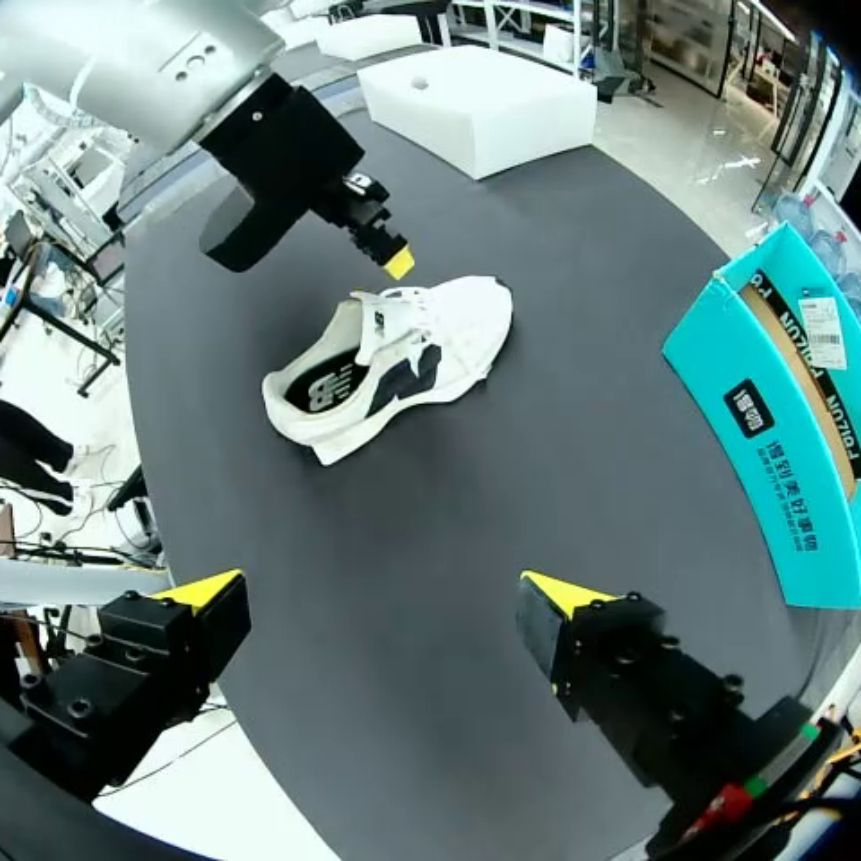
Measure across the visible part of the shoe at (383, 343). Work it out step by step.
Physical size: about 12.9 cm
Edges: (357, 293), (415, 405)
Size in pixels = sqrt((415 - 357)^2 + (405 - 293)^2) = 126 px
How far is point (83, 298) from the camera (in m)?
1.45
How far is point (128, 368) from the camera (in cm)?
55.6
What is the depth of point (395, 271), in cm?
27.8
